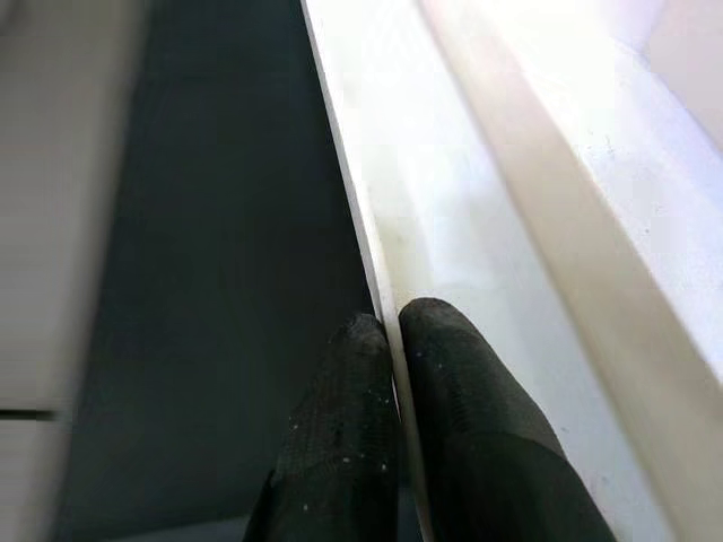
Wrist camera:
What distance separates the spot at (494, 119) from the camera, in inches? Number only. 8.6
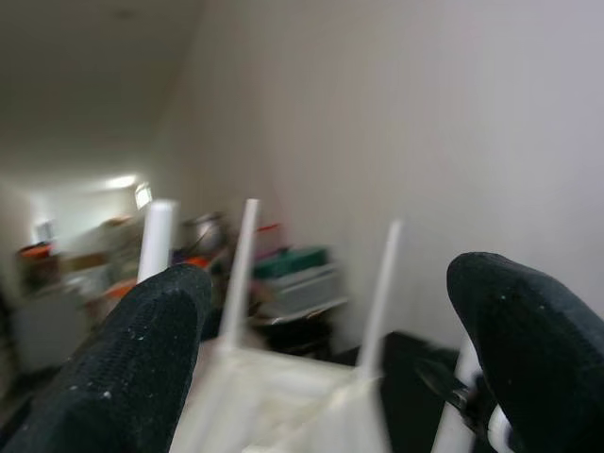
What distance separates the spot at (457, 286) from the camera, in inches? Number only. 3.8
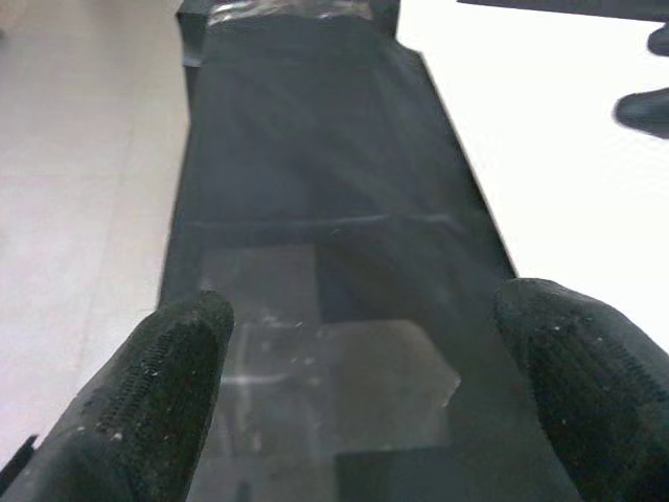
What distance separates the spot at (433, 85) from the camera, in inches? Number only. 16.3
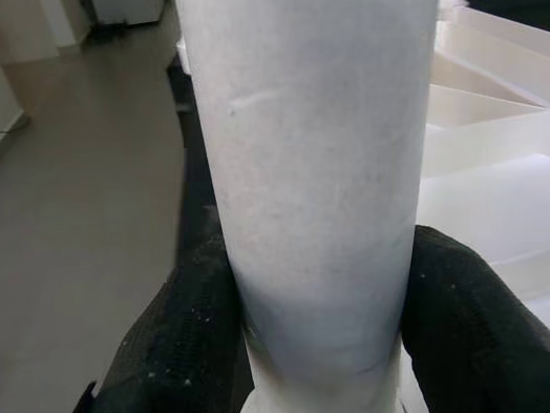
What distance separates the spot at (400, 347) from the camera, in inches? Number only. 3.5
